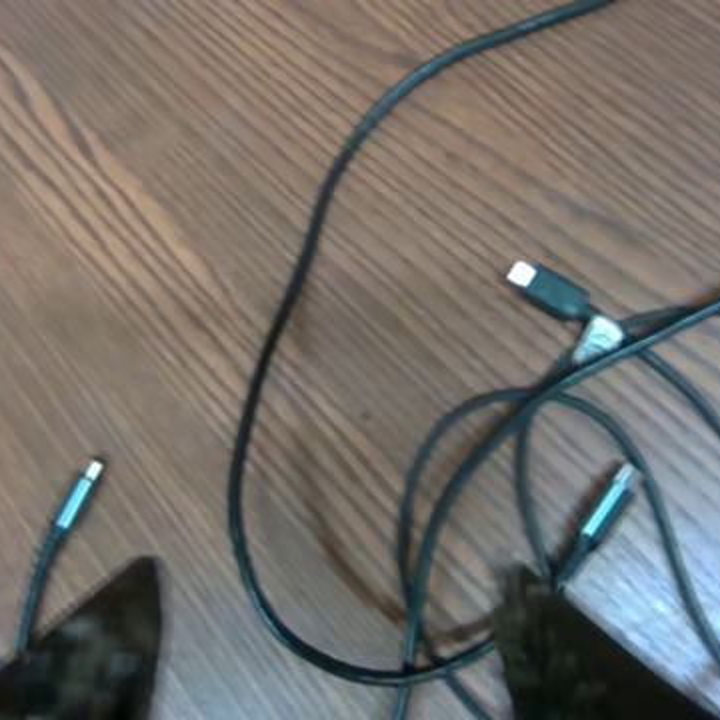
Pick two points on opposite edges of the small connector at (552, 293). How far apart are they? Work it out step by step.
Physical span ≈ 3.2 cm
Opposite edges: (510, 269), (590, 315)
Span in the image = √((590 - 510)² + (315 - 269)²) = 92 px
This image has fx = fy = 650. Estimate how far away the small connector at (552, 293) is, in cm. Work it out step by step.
Distance = focal length × physical span / span in the image = 650 × 3.2 / 92 = 22.6 cm
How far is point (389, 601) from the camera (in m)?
0.230
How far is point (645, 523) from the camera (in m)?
0.218
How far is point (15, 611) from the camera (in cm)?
25.6
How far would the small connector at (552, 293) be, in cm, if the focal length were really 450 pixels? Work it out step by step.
Distance = focal length × physical span / span in the image = 450 × 3.2 / 92 = 15.7 cm
